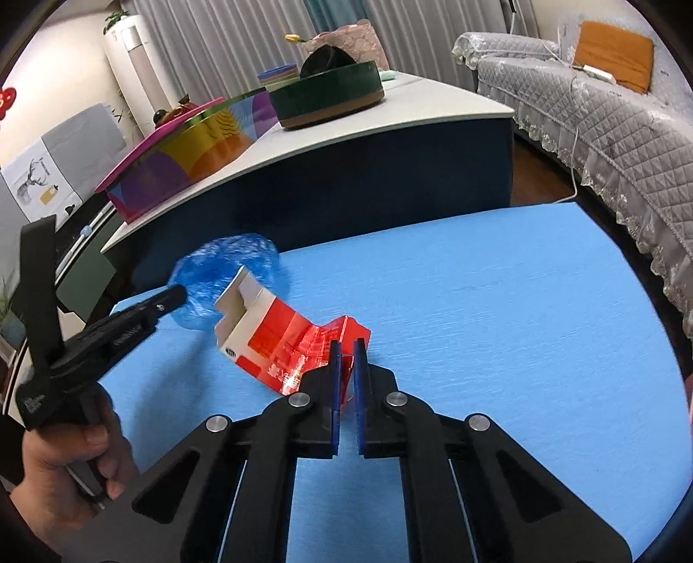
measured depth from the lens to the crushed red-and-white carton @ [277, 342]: 15.6 cm
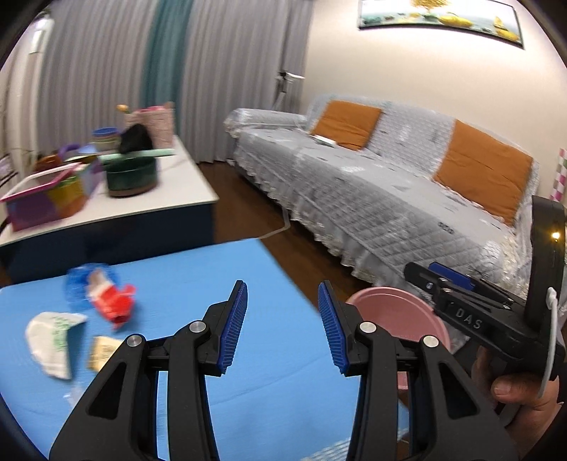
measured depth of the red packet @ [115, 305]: 22.1 cm
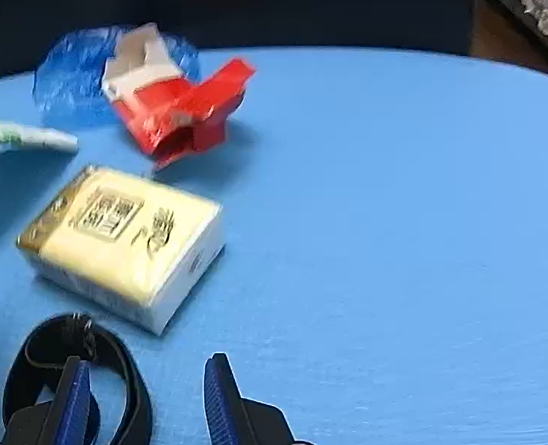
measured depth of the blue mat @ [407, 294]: 18.0 cm
